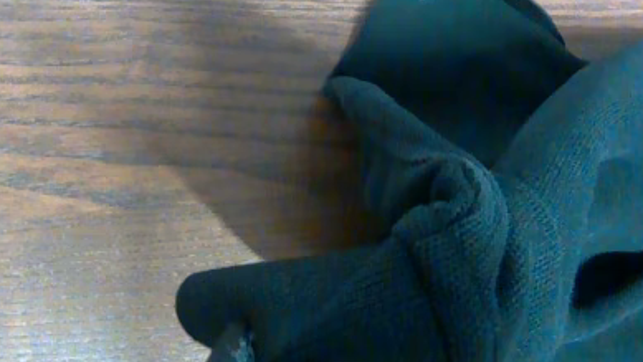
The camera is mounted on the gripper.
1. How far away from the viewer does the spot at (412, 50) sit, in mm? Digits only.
278
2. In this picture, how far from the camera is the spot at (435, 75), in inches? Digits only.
11.0
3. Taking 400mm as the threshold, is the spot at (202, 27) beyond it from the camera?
No.
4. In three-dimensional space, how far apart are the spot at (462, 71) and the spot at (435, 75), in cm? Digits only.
1.5
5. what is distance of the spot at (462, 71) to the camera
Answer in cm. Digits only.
28.2
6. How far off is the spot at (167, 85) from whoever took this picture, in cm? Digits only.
24.4
